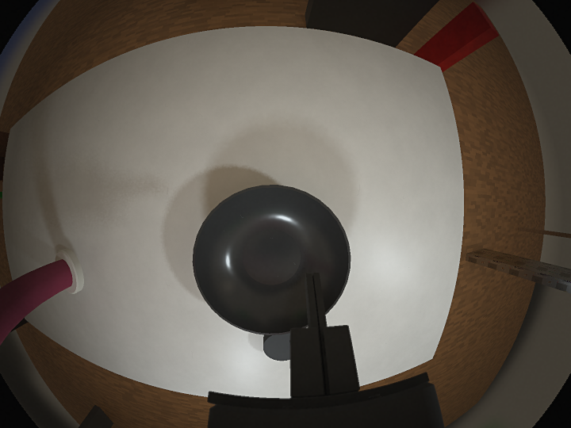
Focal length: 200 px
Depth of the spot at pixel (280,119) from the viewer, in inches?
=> 10.1 inches.
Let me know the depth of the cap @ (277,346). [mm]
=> 253 millimeters.
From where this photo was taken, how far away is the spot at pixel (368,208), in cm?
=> 27.5 centimeters.
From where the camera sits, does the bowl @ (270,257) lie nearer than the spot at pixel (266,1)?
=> Yes.
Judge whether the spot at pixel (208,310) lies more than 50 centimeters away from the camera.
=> No.
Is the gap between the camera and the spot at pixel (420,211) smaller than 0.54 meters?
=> Yes.
